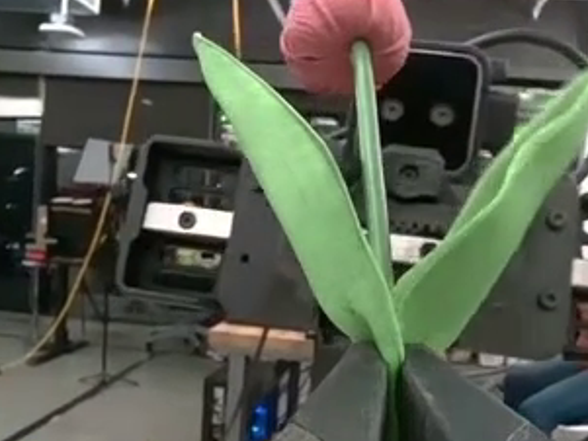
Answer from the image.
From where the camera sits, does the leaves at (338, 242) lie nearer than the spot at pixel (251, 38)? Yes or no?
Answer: Yes
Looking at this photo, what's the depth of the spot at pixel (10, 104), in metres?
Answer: Somewhere near 5.275 m.
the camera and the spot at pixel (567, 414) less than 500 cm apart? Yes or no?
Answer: Yes
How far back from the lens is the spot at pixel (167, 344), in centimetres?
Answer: Its depth is about 501.5 cm.
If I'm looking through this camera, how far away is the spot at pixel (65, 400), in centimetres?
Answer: It's roughly 370.0 cm from the lens.
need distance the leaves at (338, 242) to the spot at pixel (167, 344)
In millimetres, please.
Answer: Around 5105 mm, point to point.
